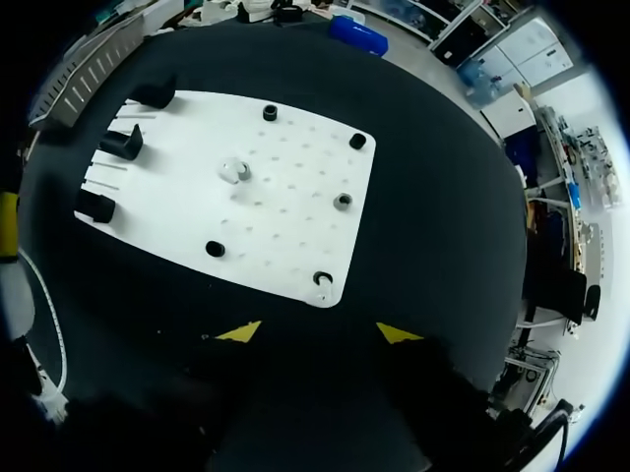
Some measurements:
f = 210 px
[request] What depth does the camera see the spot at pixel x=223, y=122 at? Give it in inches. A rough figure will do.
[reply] Approximately 6 in.
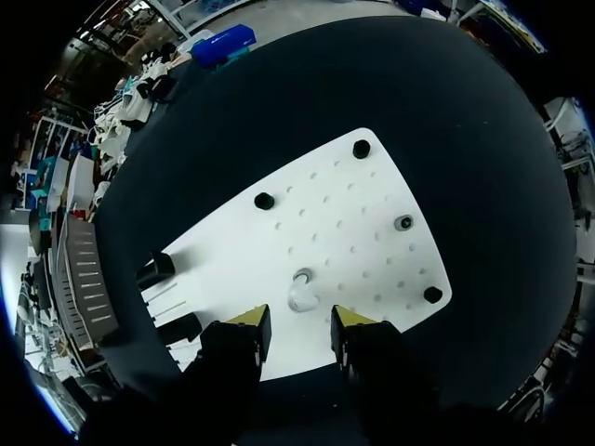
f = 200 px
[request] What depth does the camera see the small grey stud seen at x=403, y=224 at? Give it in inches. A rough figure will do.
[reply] Approximately 5 in.
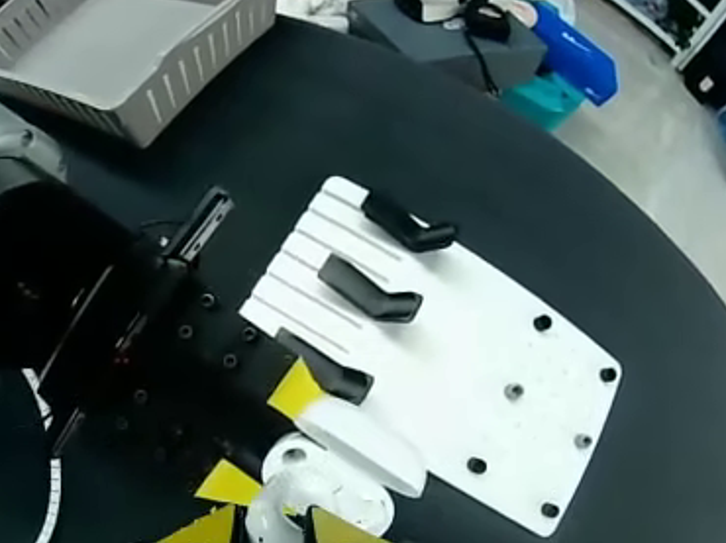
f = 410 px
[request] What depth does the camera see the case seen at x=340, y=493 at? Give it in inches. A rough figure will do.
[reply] Approximately 5 in.
